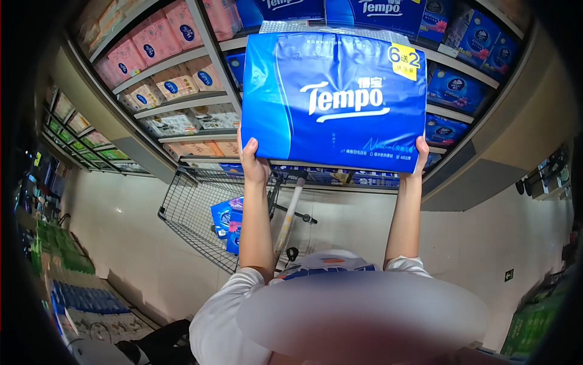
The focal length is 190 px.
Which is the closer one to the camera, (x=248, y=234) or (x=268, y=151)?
(x=268, y=151)

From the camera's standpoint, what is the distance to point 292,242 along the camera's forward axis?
1.496 m

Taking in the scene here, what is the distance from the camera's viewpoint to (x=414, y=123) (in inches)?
10.46

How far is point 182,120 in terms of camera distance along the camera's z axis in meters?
0.973

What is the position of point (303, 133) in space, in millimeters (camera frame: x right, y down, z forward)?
(4, -75, 298)

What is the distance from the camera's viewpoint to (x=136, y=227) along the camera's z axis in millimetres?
1394

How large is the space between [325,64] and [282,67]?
7.1 centimetres

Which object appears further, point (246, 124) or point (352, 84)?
point (246, 124)

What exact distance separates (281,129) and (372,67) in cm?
18.6

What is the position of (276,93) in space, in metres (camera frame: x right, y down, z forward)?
(-0.039, -0.140, 0.281)

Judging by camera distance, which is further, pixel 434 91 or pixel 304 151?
pixel 434 91

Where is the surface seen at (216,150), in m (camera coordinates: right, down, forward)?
(-0.607, -0.214, 1.247)

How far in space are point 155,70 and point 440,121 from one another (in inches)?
56.58

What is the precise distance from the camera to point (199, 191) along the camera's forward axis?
1182 mm

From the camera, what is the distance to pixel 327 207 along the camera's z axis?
155.9 cm

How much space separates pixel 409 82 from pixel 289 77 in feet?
0.672

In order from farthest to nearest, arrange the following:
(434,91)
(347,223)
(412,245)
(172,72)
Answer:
(347,223), (172,72), (434,91), (412,245)

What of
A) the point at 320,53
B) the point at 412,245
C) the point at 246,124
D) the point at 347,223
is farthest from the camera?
the point at 347,223

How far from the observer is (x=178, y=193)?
1012 millimetres

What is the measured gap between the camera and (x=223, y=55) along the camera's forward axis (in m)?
0.534

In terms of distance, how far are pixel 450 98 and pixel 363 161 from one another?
711mm

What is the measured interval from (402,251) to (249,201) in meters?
0.377

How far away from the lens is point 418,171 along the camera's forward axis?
0.309 meters
